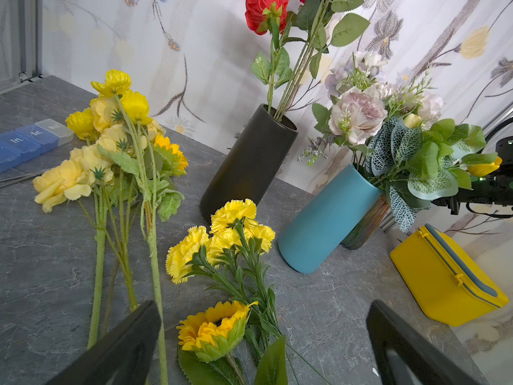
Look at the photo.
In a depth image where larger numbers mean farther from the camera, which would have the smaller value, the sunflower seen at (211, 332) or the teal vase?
The sunflower.
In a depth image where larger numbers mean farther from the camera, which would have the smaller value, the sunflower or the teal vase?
The sunflower.
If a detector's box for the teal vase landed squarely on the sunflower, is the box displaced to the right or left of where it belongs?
Left.
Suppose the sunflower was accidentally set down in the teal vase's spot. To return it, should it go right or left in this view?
Left.
